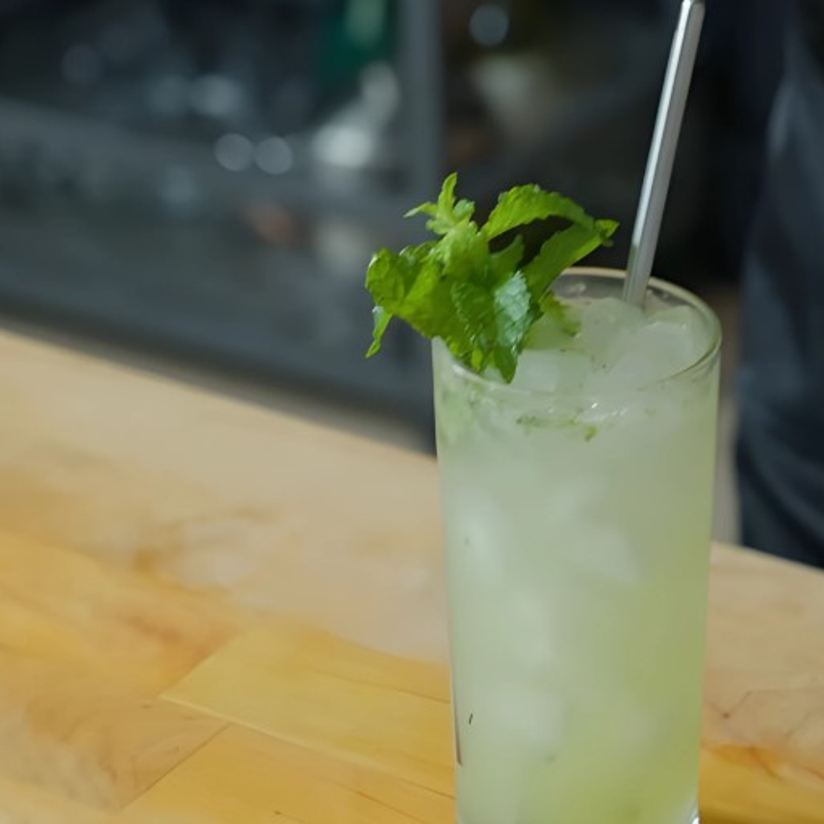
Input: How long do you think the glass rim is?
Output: 0.067 meters
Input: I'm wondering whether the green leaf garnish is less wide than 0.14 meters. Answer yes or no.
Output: Yes
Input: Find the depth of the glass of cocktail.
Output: 0.677 meters
